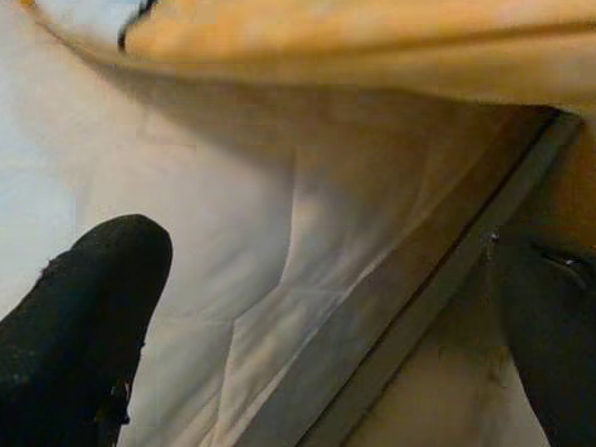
In this image, the depth of the spot at pixel (182, 127) is roughly twelve inches.
The picture puts the spot at pixel (229, 340) at a depth of eleven inches.
In camera coordinates, the spot at pixel (272, 346) has a depth of twelve inches.
